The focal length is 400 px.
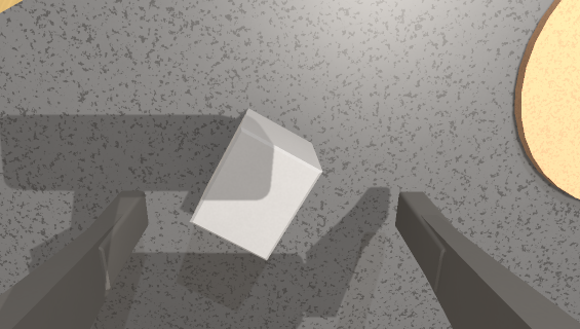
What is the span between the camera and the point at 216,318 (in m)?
0.17

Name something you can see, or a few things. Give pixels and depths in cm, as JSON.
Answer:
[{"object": "block", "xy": [258, 185], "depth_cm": 11.9}]

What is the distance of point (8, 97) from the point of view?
14.5 centimetres

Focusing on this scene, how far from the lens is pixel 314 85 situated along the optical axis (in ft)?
0.49

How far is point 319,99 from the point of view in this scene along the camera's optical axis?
150 millimetres

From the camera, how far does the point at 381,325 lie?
179mm

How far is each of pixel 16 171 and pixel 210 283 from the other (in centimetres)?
9.1

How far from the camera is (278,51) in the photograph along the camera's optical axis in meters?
0.14

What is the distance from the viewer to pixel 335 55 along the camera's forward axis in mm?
146

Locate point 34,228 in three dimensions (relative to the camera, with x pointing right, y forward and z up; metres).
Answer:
(-0.108, 0.160, -0.027)

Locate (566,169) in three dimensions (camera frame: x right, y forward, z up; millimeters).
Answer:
(103, 157, -2)

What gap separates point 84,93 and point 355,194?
0.366 feet

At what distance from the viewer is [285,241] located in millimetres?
166
